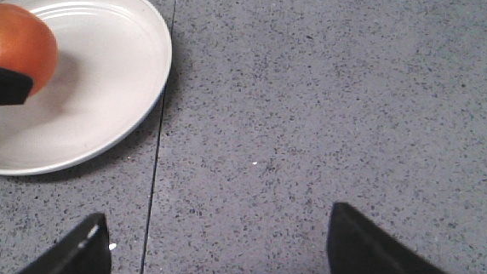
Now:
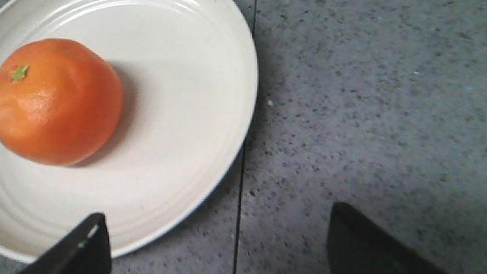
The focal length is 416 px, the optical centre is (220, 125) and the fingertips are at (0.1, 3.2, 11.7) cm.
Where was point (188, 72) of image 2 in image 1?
[122, 58]
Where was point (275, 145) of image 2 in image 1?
[184, 104]
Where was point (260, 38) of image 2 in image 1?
[176, 39]
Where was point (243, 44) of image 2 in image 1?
[162, 36]
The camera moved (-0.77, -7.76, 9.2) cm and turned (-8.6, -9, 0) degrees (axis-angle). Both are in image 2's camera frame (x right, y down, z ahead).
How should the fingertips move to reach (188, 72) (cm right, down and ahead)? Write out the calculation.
Same point in image 1: (122, 58)
Lens distortion: small
Corrected for the turn = (122, 58) rotated by (8.6, 9, 0) degrees = (187, -6)
Shift in y = -6 − 72 = -78 px
Pixels from centre = -6 − 125 = -131 px
Depth = (focal length × move down − pixels from centre × move ahead) ÷ shift = (416 × (-7.76) − (-131) × 9.2) ÷ (-78) = (-3228.16 − (-1205.2)) ÷ (-78) = -2022.96 ÷ (-78) = 25.9 cm
Right of the camera = (x − centre x) × depth ÷ focal length = (188 − 220) × 25.9 ÷ 416 = -2.0 cm
Down from the camera = (y − centre y) × depth ÷ focal length = (72 − 125) × 25.9 ÷ 416 = -3.3 cm
Offset = (right, down, depth) − fingertips = (-2.0, -3.3, 25.9) − (0.1, 3.2, 11.7) = (-2.1, -6.5, 14.2) cm
Between the fingers? no
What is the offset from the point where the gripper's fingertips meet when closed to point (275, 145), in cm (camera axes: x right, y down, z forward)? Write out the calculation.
Same point in image 1: (184, 104)
Lens distortion: small
Corrected for the turn = (184, 104) rotated by (8.6, 9, 0) degrees = (250, 40)
Shift in y = 40 − 145 = -105 px
Pixels from centre = 40 − 125 = -85 px
Depth = (focal length × move down − pixels from centre × move ahead) ÷ shift = (416 × (-7.76) − (-85) × 9.2) ÷ (-105) = (-3228.16 − (-782)) ÷ (-105) = -2446.16 ÷ (-105) = 23.3 cm
Right of the camera = (x − centre x) × depth ÷ focal length = (275 − 220) × 23.3 ÷ 416 = 3.1 cm
Down from the camera = (y − centre y) × depth ÷ focal length = (145 − 125) × 23.3 ÷ 416 = 1.1 cm
Offset = (right, down, depth) − fingertips = (3.1, 1.1, 23.3) − (0.1, 3.2, 11.7) = (3.0, -2.1, 11.6) cm
Between the fingers? no
